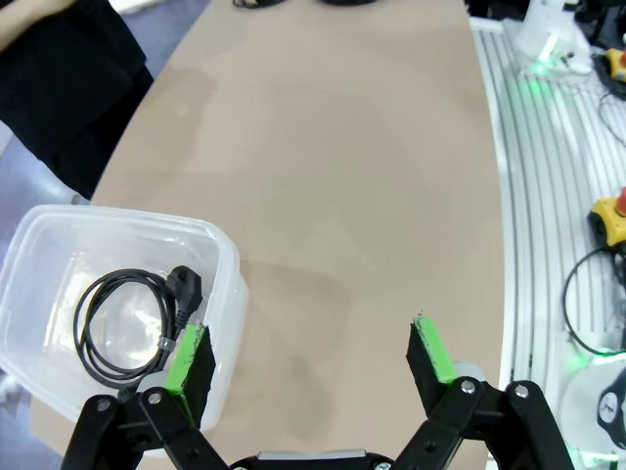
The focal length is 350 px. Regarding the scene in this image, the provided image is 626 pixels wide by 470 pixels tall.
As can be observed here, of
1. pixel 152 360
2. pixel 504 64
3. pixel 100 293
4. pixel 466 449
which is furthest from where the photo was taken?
pixel 504 64

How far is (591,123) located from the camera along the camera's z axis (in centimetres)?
58.2

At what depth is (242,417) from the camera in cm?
33.6

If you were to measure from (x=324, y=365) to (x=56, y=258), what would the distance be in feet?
1.276

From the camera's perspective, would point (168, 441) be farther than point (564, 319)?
No

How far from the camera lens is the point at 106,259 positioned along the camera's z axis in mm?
432

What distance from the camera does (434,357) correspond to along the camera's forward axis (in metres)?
0.108

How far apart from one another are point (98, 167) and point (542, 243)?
0.872 metres

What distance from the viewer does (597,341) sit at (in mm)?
412

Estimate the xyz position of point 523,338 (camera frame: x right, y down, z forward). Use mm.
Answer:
(317, 145, 452)

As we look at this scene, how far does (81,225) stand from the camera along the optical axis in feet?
1.205

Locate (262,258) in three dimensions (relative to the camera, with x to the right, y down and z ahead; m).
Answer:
(-0.057, 0.020, 0.409)

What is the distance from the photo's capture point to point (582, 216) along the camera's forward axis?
50.7 centimetres

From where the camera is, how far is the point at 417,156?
17.11 inches

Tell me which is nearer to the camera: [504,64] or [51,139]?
[51,139]

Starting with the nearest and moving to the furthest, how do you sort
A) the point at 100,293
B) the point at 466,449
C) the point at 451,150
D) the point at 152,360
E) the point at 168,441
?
the point at 168,441, the point at 466,449, the point at 152,360, the point at 100,293, the point at 451,150

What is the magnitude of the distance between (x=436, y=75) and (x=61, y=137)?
69.5 centimetres

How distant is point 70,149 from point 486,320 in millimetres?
770

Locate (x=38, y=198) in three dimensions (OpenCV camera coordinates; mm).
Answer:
(-1801, -280, 1838)

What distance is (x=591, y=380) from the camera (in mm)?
369

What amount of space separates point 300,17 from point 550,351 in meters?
0.747

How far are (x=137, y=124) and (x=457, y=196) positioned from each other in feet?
1.735
